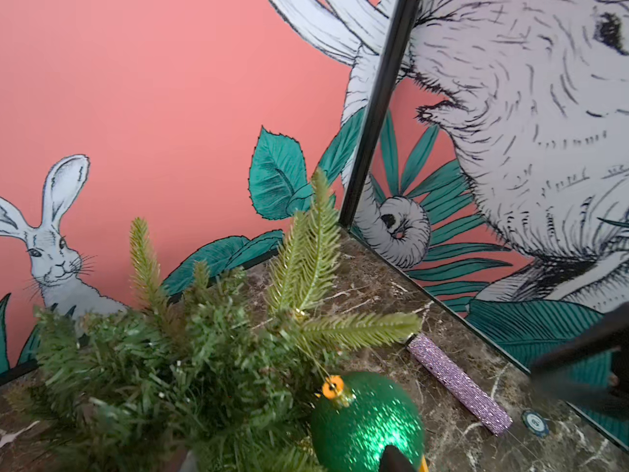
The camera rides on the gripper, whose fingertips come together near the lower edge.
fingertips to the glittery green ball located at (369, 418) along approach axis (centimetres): 4.9
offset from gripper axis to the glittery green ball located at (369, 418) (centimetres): 4.0 to the right; 3.9 down
